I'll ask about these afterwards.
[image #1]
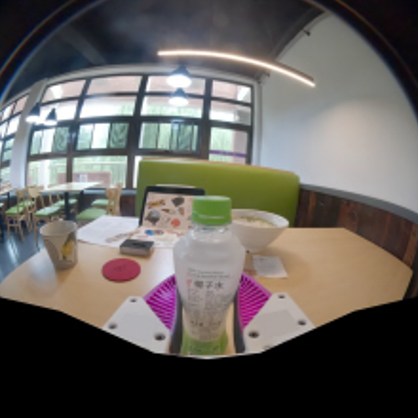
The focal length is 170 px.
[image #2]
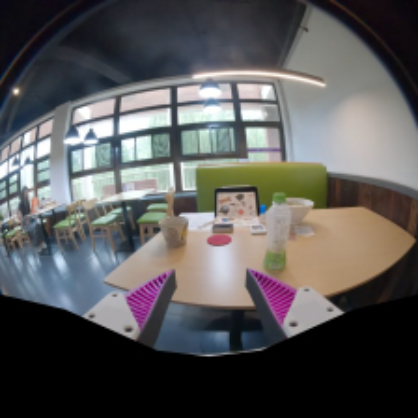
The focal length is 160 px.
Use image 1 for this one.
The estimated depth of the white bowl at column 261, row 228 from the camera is 0.39 m.
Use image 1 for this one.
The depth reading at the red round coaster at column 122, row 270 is 0.30 m.
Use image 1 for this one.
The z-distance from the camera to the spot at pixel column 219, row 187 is 1.23 m.
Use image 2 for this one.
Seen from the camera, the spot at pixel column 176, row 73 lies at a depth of 2.56 m.
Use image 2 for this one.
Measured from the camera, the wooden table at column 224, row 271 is 0.40 m away.
